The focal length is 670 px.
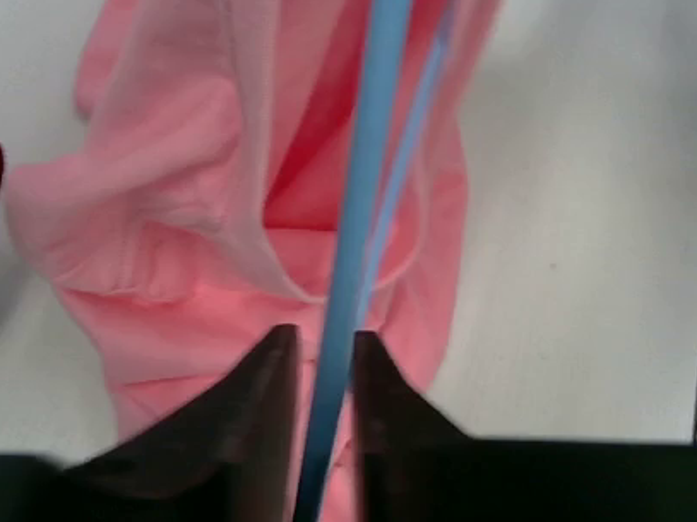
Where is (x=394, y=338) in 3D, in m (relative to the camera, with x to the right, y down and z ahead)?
(0.023, 0.038, 0.331)

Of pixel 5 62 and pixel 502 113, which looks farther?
pixel 502 113

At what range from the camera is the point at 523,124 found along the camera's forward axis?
412mm

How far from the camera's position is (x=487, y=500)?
33 millimetres

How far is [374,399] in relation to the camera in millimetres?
100

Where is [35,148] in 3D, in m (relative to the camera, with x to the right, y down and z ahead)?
(-0.165, -0.059, 0.350)

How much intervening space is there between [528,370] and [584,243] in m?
0.09

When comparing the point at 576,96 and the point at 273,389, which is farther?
the point at 576,96

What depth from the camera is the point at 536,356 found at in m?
0.35

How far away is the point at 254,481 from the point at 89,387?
0.815 feet

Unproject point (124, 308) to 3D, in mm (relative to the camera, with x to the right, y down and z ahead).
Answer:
(-97, 21, 288)

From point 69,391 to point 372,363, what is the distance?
23.5 cm

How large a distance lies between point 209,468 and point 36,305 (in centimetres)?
28.1

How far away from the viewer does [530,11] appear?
0.45 metres

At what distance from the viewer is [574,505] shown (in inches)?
1.28

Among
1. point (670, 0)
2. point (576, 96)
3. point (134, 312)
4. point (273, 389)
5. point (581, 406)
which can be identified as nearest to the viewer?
point (273, 389)

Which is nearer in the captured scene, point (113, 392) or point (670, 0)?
point (113, 392)

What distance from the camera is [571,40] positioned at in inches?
17.51

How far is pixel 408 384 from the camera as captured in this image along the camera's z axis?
108 mm

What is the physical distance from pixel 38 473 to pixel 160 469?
0.04 metres

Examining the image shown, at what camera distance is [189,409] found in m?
0.10

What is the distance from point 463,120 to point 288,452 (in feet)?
1.03

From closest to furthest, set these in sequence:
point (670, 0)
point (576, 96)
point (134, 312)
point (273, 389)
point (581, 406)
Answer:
point (273, 389)
point (134, 312)
point (581, 406)
point (576, 96)
point (670, 0)
